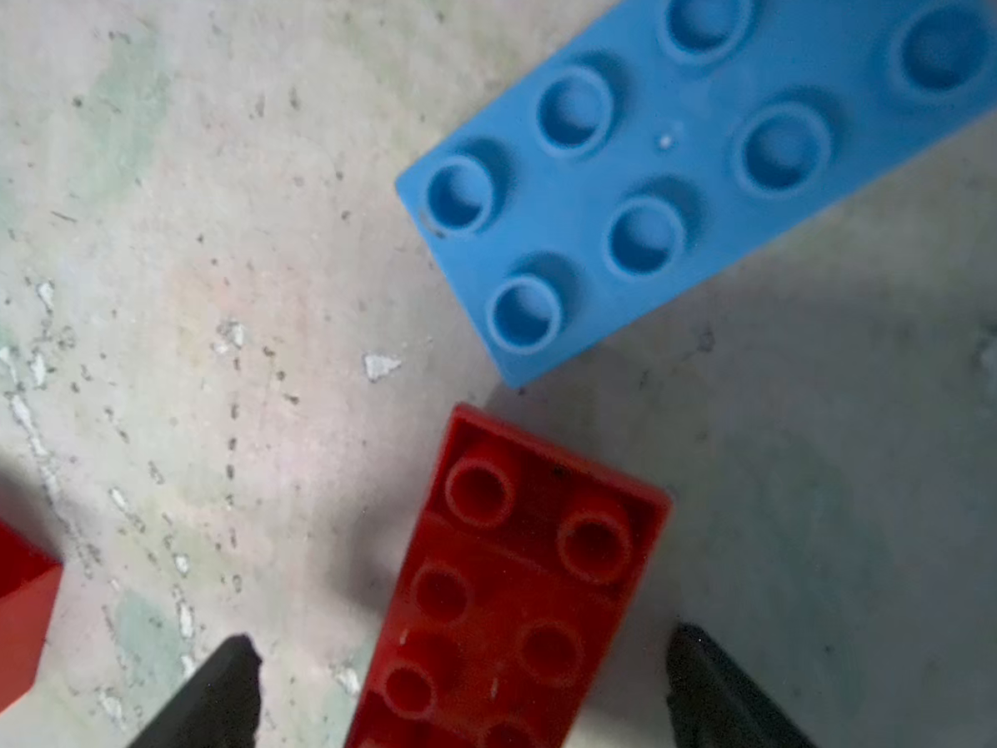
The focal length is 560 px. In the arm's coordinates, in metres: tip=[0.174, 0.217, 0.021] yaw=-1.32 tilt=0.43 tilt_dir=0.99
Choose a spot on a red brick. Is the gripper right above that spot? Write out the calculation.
Red brick: pixel (506, 597)
Where the gripper would land: (452, 656)
Offset right in the image ≈ 0.012 m
Offset up in the image ≈ 0.018 m
Image right, in the arm's axes = (cos(yaw), sin(yaw)) = (cos(-1.32), sin(-1.32)) = (0.248, -0.969)
Image up, in the arm's axes = (-sin(yaw), cos(yaw)) = (0.969, 0.248)
Move = offset right × image right + offset up × image up = 0.012 × (0.248, -0.969) + 0.018 × (0.969, 0.248) = (0.020, -0.007) m
New position = tip + move = (0.174, 0.217) + (0.020, -0.007) = (0.194, 0.210) m
Length of the move = √(0.020² + (-0.007)²) = 0.021 m
Lined up (within 0.02 m)? 0.021 ≥ 0.02, so no
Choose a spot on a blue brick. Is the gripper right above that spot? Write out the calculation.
Blue brick: pixel (715, 104)
Where the gripper would land: (452, 656)
Offset right in the image ≈ 0.035 m
Offset up in the image ≈ 0.079 m
Image right, in the arm's axes = (cos(yaw), sin(yaw)) = (cos(-1.32), sin(-1.32)) = (0.248, -0.969)
Image up, in the arm's axes = (-sin(yaw), cos(yaw)) = (0.969, 0.248)
Move = offset right × image right + offset up × image up = 0.035 × (0.248, -0.969) + 0.079 × (0.969, 0.248) = (0.085, -0.014) m
New position = tip + move = (0.174, 0.217) + (0.085, -0.014) = (0.259, 0.203) m
Length of the move = √(0.085² + (-0.014)²) = 0.086 m
Lined up (within 0.02 m)? 0.086 ≥ 0.02, so no
